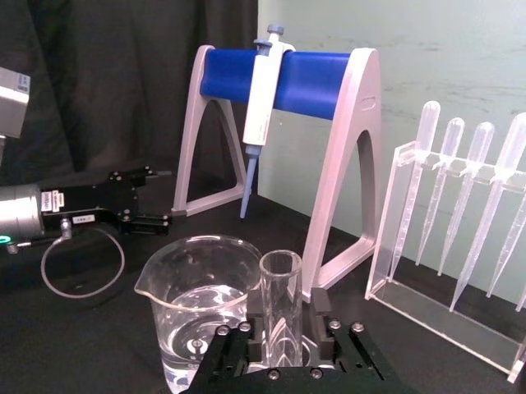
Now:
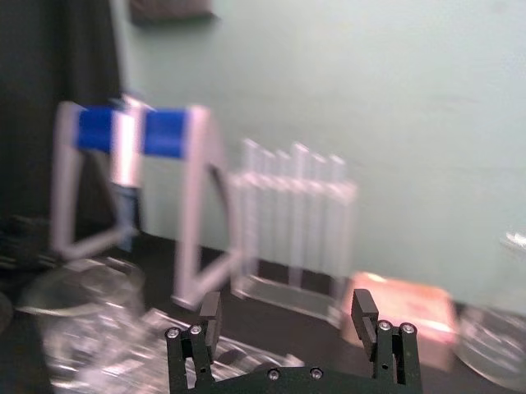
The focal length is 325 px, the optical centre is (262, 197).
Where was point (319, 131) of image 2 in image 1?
[498, 96]
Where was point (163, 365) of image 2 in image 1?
hidden
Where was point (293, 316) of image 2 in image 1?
[446, 349]
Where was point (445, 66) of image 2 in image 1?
out of view
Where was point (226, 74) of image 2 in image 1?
[377, 15]
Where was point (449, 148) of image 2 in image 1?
out of view
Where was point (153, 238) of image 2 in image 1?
[269, 204]
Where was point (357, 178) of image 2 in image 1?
out of view
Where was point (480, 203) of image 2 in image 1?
out of view
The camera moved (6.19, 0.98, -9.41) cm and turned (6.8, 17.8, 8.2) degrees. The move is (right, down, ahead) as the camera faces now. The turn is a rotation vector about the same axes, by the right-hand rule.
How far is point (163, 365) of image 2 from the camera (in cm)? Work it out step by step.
In image 1: hidden, so can't triangulate
Depth by eye ≈ 36.6 cm
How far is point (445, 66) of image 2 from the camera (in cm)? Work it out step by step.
In image 1: out of view, so can't triangulate
Depth by eye ≈ 64.2 cm
